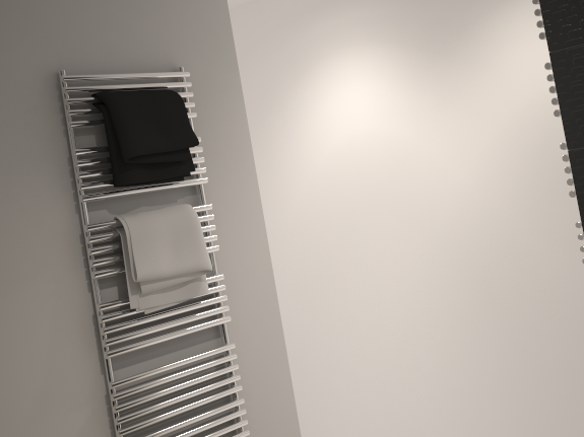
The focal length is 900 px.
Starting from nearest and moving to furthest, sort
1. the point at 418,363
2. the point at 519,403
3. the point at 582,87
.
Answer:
the point at 582,87 < the point at 519,403 < the point at 418,363

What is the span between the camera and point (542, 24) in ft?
8.24

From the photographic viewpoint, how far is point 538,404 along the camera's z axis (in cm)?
406

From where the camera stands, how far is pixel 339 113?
4649 mm

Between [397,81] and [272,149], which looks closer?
[397,81]

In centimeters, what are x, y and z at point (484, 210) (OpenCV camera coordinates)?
(88, -4, 410)

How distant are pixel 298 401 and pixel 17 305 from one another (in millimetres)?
2842

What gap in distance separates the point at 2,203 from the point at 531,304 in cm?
239

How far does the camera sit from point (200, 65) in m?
3.10

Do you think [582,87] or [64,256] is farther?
[64,256]

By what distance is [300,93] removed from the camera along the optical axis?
484 centimetres

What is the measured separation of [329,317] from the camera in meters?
4.92

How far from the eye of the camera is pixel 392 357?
4.64m

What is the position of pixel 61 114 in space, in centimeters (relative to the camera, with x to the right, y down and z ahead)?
(-69, -31, 272)

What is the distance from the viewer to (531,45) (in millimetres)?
3794

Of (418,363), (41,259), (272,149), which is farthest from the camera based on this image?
(272,149)

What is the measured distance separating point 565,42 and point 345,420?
301 centimetres

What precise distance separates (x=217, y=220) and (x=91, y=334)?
591mm

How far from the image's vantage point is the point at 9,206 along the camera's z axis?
8.49ft

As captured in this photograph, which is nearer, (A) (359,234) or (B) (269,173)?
(A) (359,234)

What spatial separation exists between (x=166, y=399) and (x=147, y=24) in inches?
47.4

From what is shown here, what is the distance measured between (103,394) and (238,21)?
289 cm

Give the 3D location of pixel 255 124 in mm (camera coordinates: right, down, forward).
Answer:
(-208, -539, 5124)
